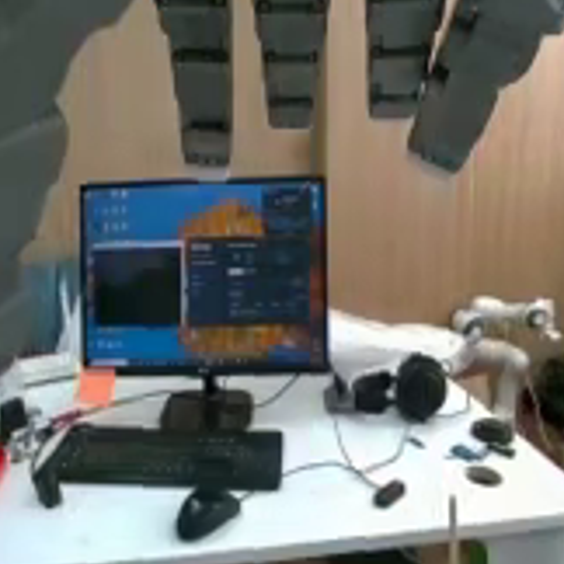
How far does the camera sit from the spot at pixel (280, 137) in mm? 2639
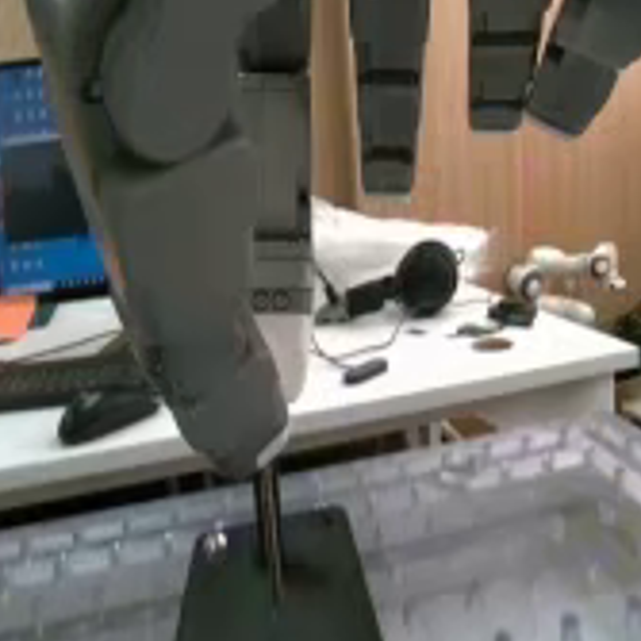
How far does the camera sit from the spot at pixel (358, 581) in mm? 200
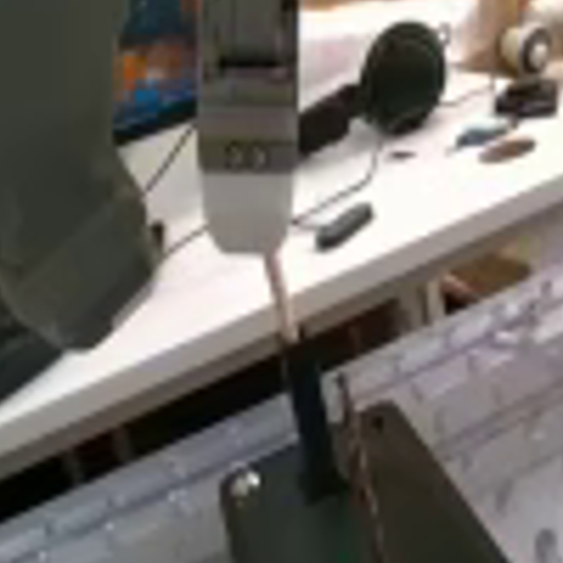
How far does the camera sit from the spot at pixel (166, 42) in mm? 923
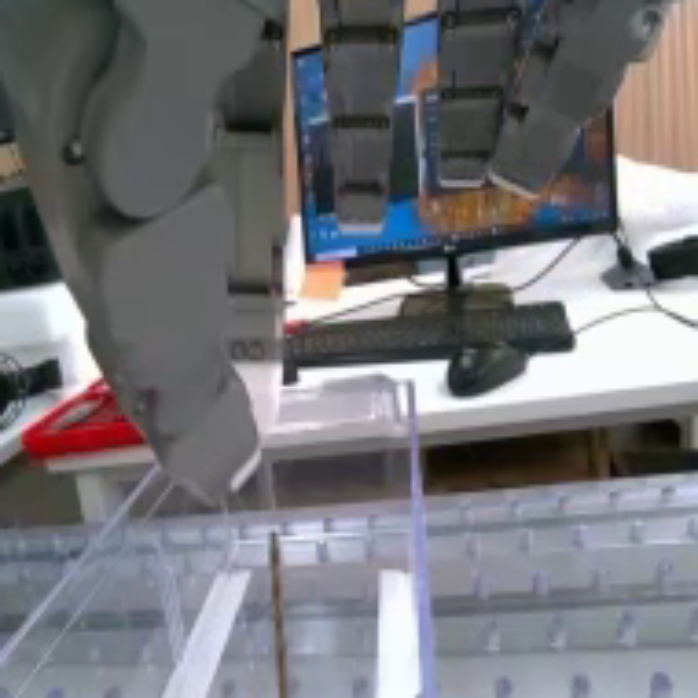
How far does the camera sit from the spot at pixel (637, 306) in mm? 773
